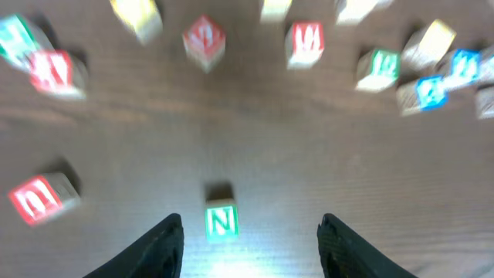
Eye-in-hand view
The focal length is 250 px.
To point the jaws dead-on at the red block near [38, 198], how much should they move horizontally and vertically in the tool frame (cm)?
left 17.6 and down 6.4
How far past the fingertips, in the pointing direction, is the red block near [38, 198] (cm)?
9.3
